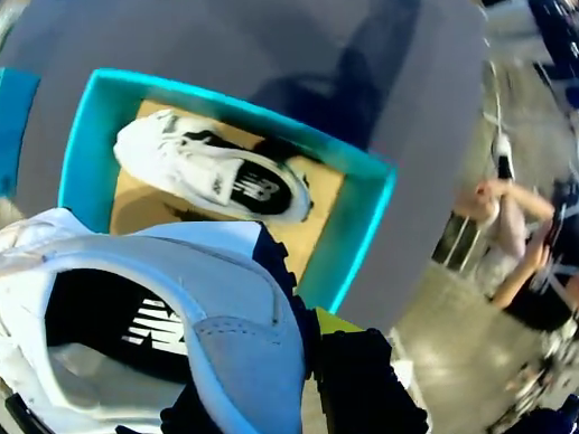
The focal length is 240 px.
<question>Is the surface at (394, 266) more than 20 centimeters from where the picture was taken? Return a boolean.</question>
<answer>true</answer>
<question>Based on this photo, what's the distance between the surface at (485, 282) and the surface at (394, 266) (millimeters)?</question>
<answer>750 millimeters</answer>
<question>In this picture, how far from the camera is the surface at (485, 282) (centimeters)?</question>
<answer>73.3 centimeters</answer>
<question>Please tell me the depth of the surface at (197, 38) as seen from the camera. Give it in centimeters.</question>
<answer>29.0 centimeters</answer>
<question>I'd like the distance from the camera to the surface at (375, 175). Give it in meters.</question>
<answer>0.250 meters</answer>
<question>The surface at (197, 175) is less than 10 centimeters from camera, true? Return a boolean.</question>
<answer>false</answer>
